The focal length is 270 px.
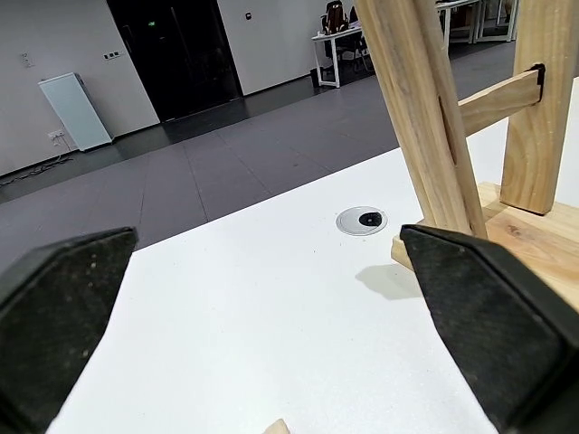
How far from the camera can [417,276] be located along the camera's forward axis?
8.9 centimetres

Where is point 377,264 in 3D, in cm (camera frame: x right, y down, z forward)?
(9.9, 3.9, 29.9)

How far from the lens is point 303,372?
0.717 ft

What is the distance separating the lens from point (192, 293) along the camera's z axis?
0.333 m

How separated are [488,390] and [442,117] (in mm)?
167

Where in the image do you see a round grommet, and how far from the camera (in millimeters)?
[363,220], 374 millimeters

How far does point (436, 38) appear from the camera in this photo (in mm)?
154

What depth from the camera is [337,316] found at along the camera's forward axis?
0.256m

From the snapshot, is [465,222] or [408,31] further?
[465,222]

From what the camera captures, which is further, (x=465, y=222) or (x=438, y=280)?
(x=465, y=222)

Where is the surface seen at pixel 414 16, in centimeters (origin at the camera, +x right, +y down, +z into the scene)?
(6.8, -11.4, 14.7)

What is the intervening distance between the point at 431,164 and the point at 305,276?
0.176 m

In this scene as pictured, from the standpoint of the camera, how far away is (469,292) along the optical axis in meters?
0.065

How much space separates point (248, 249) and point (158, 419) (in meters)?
0.215

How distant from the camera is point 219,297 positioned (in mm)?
315

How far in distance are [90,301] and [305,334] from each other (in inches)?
8.01

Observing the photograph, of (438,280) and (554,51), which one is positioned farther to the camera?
(554,51)

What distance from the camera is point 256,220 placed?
0.448 meters
